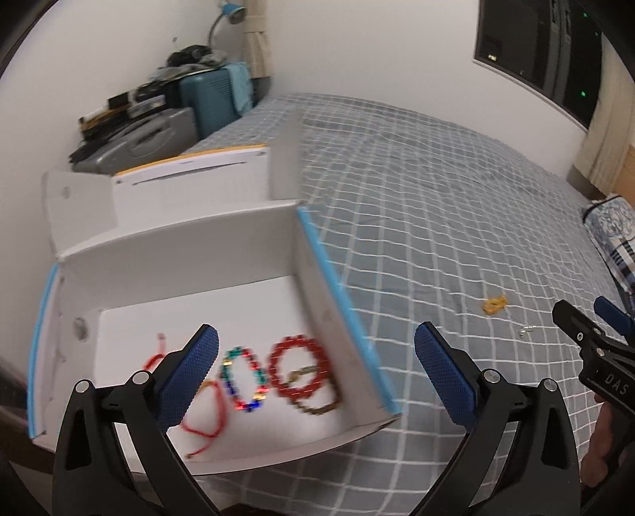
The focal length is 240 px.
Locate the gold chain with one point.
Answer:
[494, 305]

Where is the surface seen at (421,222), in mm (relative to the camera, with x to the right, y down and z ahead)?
(216, -80, 467)

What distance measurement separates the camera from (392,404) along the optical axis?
0.454 feet

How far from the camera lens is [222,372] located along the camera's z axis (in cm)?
24.5

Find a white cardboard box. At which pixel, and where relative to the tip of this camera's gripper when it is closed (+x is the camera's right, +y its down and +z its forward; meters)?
[191, 254], offset (-0.150, -0.043, 0.136)

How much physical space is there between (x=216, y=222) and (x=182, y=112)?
71.8 centimetres

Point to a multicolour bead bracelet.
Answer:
(242, 377)

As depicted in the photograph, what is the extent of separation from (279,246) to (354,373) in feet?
0.588

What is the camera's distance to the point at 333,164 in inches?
24.79

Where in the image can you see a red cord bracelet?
(206, 421)

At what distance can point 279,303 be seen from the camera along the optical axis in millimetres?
319

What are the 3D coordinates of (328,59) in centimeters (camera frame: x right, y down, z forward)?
(6.0, -94.8, 85.8)

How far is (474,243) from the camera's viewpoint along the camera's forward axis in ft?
1.448

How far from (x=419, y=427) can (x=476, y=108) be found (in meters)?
1.259

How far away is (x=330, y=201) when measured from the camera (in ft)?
1.616

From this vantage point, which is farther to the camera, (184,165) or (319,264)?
(184,165)

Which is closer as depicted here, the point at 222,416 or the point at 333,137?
the point at 222,416

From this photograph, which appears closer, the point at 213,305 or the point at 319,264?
the point at 319,264

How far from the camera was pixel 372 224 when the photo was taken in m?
0.446

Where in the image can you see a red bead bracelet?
(298, 365)

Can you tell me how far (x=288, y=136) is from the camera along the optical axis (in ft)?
0.977

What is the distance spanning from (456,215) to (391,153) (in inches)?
13.10
